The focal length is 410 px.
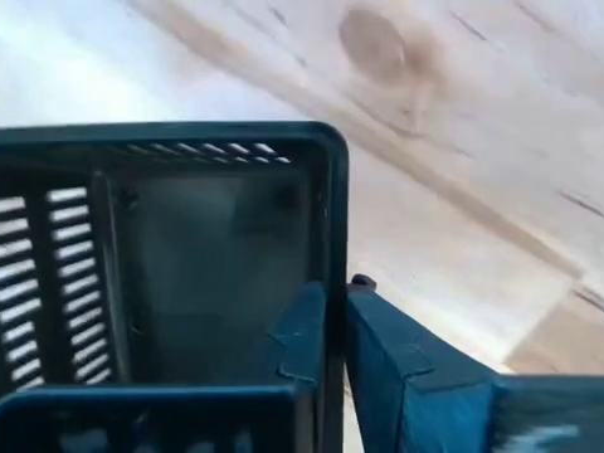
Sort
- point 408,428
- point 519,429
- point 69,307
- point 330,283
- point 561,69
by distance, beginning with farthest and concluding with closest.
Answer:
1. point 69,307
2. point 561,69
3. point 330,283
4. point 408,428
5. point 519,429

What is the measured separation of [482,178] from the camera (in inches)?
5.42

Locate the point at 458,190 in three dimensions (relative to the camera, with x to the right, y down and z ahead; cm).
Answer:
(5.3, -1.2, 14.0)

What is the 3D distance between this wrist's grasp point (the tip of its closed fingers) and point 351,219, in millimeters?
45

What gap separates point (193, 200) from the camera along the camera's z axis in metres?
0.152

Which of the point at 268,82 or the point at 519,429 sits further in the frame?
the point at 268,82

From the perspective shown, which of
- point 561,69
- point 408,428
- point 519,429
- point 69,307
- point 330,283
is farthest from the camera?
point 69,307

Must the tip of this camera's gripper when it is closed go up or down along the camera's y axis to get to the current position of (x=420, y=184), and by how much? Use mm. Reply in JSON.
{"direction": "up", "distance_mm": 33}

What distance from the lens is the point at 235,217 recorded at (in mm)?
151

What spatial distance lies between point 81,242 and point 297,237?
0.082 metres

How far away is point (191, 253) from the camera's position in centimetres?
15.7

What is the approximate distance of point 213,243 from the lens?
155mm

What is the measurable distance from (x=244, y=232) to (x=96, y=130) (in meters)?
0.063

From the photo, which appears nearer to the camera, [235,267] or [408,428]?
[408,428]

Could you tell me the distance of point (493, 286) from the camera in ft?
0.475

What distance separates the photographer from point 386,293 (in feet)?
0.498

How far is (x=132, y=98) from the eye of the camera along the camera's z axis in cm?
15.1

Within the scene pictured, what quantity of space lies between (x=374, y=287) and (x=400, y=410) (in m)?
0.087

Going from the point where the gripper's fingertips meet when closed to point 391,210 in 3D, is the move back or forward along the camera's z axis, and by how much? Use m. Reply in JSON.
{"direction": "forward", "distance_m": 0.035}

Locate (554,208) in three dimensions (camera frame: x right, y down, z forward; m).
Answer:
(0.084, -0.006, 0.136)

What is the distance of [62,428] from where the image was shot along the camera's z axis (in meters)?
0.034

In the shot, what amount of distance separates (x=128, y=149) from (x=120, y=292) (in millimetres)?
72

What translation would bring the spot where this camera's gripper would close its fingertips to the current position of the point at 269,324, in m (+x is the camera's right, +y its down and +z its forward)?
(-0.021, 0.019, 0.050)

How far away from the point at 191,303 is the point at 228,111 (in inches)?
3.00

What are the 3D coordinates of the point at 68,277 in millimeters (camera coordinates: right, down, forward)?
(-86, 19, 147)

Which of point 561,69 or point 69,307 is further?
point 69,307

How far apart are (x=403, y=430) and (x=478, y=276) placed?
96 millimetres
